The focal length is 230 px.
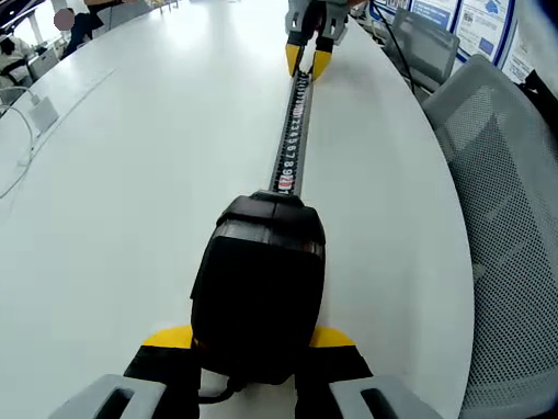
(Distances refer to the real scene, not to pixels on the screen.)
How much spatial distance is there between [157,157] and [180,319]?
0.156 metres

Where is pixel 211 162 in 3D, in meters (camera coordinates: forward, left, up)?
(0.205, 0.062, 0.044)

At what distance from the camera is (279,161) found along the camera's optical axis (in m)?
0.193

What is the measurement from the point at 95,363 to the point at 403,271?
25.4 centimetres

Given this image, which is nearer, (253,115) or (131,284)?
(131,284)

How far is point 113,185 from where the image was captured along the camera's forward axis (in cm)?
18.3

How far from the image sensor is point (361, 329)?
14.3cm

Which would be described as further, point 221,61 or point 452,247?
point 221,61

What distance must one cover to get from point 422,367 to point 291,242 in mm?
173

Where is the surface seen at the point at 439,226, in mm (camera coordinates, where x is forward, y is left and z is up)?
(195, -163, -15)

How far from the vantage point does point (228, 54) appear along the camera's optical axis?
1.157 feet

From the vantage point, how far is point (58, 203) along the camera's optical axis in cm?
16.7

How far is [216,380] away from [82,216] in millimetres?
187

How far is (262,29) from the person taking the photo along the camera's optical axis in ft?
1.529

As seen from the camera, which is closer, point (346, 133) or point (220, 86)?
point (346, 133)

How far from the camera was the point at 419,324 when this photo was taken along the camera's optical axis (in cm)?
14.7

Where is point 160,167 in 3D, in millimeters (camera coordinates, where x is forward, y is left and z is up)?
(199, 112, 42)

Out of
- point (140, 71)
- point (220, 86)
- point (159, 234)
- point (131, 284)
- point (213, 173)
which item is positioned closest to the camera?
point (131, 284)

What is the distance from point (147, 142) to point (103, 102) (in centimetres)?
17.8

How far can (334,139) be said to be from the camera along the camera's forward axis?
0.776 feet

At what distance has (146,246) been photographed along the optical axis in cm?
15.8

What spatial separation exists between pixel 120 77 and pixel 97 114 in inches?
5.27

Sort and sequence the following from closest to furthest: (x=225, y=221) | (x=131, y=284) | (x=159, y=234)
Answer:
(x=225, y=221)
(x=131, y=284)
(x=159, y=234)
